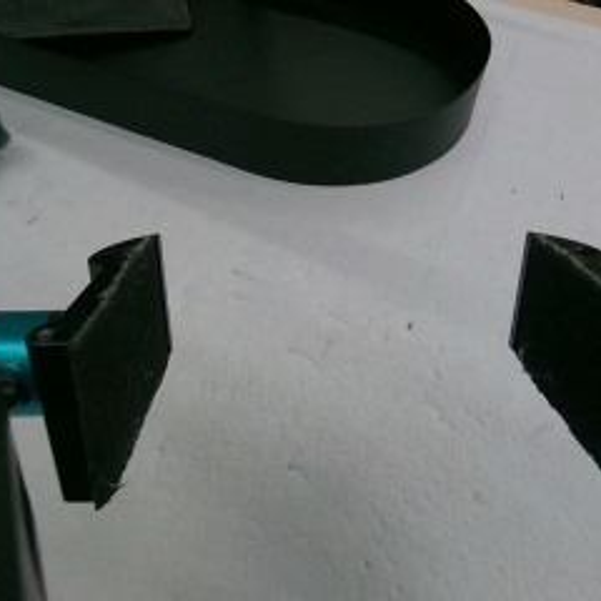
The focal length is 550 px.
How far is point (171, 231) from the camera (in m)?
0.210
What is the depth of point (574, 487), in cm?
15.5
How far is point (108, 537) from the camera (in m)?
0.143
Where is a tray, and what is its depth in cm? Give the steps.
Location: (314, 91)
Endpoints: (18, 92), (477, 92)
Span in the image = 477 − 18 = 459 px
Real span ≈ 21.2 cm
Distance from the camera = focal length × real span / span in the image = 550 × 21.2 / 459 = 25.4 cm
